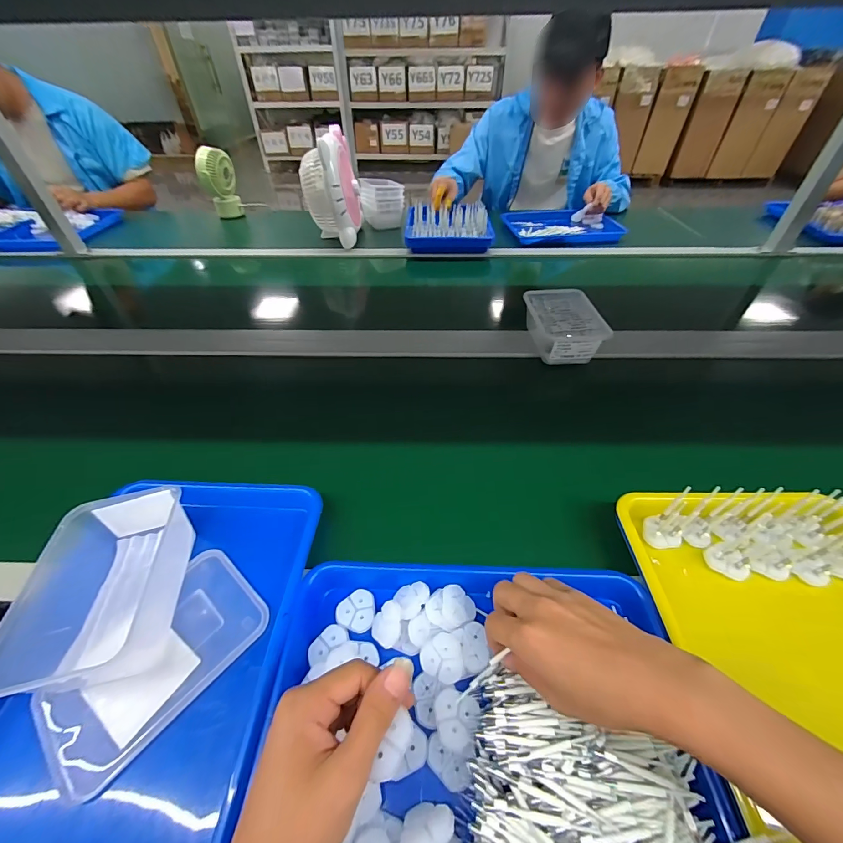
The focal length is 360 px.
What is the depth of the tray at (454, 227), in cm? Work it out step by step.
Opposite edges: (402, 234), (493, 231)
Physical size ≈ 26.6 cm
Size in pixels = sqrt((493 - 402)^2 + (234 - 231)^2) = 91 px
Distance from the camera = focal length * physical size / size in pixels = 360 * 26.6 / 91 = 105.2 cm
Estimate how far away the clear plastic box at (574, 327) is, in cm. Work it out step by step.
Opposite edges: (527, 329), (611, 329)
Physical size ≈ 15.5 cm
Size in pixels = 611 - 527 = 84 px
Distance from the camera = focal length * physical size / size in pixels = 360 * 15.5 / 84 = 66.4 cm
